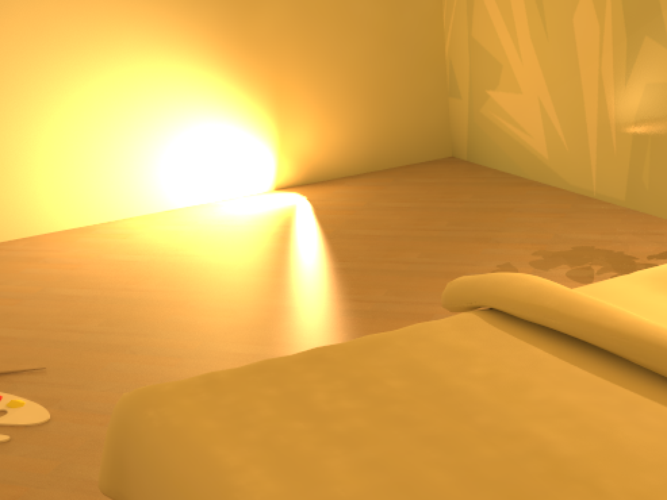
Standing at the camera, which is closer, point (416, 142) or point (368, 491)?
point (368, 491)

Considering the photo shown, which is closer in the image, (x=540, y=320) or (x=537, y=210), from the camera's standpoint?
(x=540, y=320)

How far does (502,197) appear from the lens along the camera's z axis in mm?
4779

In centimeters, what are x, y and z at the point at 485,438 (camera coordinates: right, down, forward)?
(22, 27, 181)

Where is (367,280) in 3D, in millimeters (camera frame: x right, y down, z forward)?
(106, 97, 3921)

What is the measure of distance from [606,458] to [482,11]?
3.60 metres

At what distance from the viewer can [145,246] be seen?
4.51m

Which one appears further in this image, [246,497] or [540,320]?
[540,320]

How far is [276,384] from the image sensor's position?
2055 millimetres

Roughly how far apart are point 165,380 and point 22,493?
25.8 inches

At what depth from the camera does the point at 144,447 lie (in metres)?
1.92

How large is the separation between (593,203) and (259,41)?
1.51 meters

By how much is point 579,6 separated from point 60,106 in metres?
2.03

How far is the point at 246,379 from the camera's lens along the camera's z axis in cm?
208

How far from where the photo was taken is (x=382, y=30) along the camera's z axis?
526 centimetres

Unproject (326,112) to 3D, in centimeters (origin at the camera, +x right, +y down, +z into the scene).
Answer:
(-3, -60, 524)

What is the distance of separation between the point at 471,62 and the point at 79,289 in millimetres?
2115

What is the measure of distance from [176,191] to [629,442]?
136 inches

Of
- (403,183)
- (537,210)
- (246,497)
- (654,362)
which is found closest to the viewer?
(246,497)

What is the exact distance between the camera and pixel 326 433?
186 centimetres

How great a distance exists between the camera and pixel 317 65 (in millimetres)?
5165

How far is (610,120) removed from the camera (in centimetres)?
449

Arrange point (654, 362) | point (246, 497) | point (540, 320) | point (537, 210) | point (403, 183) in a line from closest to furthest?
point (246, 497) → point (654, 362) → point (540, 320) → point (537, 210) → point (403, 183)
